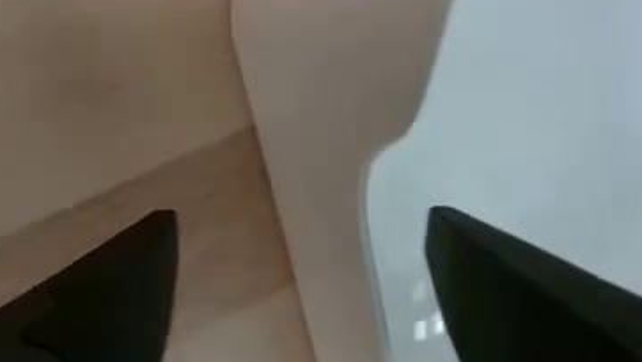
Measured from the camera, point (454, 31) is 15 centimeters away.
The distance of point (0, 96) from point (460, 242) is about 9 centimeters.
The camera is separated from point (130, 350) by 8 centimeters.
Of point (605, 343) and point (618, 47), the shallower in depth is point (605, 343).
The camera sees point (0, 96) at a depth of 11 centimeters.
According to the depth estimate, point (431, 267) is 11 centimeters from the camera.
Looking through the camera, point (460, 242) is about 10 centimeters away.
